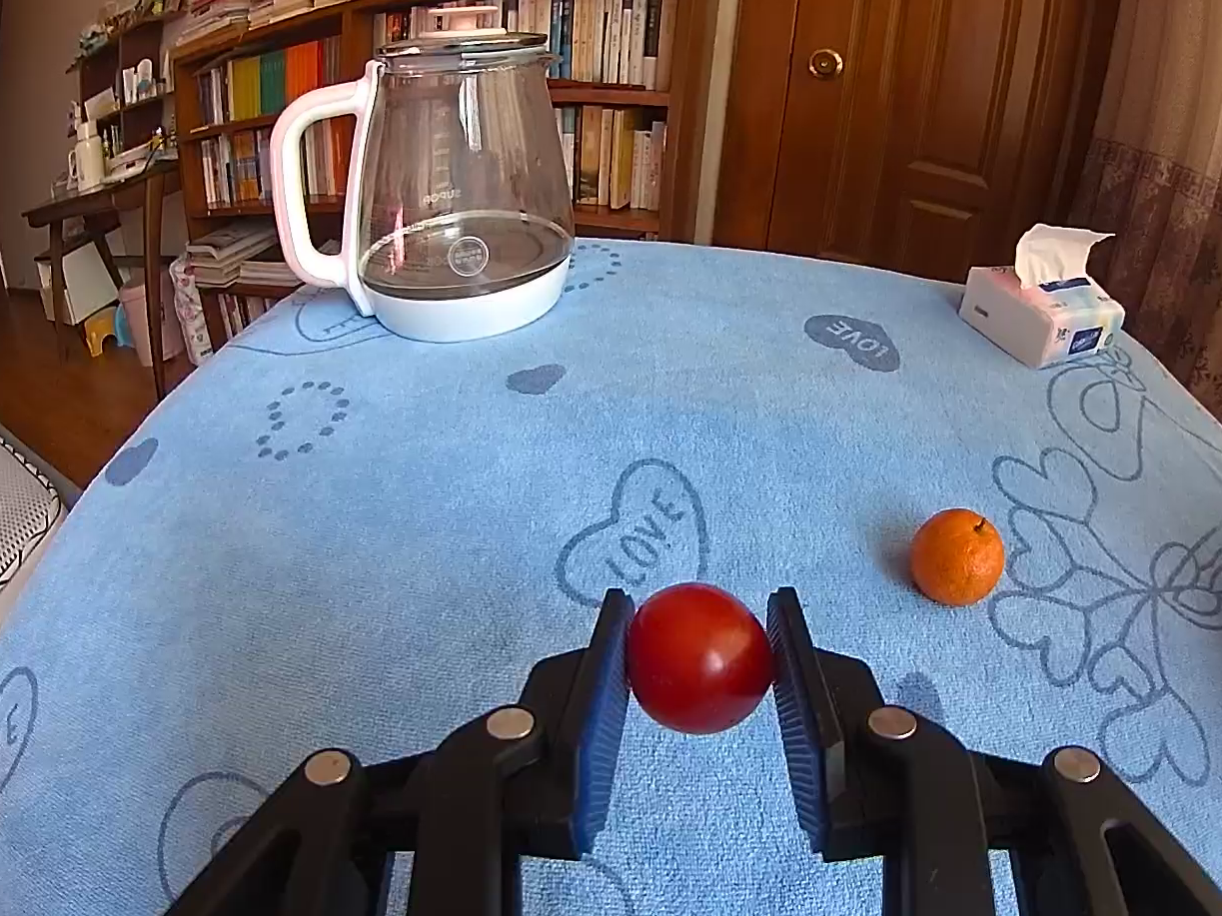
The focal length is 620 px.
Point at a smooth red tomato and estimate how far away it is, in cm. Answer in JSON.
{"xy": [697, 653], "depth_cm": 10.1}
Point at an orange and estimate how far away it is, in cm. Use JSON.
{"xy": [958, 554], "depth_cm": 21.9}
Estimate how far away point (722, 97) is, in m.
1.21
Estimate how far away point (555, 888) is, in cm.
13.3
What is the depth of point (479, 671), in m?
0.19
